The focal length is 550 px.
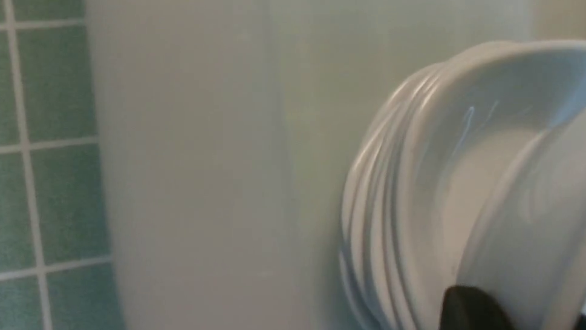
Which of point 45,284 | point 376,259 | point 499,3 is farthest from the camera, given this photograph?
point 499,3

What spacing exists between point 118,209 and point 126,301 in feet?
0.12

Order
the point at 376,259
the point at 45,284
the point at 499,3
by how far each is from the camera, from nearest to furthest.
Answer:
the point at 376,259 < the point at 45,284 < the point at 499,3

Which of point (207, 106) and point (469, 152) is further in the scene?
point (207, 106)

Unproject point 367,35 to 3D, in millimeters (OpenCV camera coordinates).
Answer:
(36, -62, 264)

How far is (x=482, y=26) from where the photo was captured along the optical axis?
11.15 inches

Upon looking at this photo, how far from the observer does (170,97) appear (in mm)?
232

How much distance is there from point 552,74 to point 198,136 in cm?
13.6

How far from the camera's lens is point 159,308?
22.3 cm

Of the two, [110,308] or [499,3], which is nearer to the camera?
[110,308]

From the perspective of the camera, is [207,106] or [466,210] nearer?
[466,210]

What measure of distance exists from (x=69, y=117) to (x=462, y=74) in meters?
0.16

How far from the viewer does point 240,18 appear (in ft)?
0.81

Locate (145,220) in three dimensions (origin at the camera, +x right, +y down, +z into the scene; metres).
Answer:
(-0.060, 0.023, 0.223)

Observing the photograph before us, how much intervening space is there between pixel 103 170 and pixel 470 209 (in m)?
0.15

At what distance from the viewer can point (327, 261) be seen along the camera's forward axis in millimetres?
244

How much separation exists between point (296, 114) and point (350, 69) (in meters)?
0.04

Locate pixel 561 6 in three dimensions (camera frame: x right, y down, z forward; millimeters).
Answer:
(143, -84, 297)

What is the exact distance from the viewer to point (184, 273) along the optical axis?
22.4 centimetres

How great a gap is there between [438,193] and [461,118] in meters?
0.03

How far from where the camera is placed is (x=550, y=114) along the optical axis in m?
0.20

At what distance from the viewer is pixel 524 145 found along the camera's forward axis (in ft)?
0.66

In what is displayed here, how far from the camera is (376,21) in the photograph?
10.47 inches
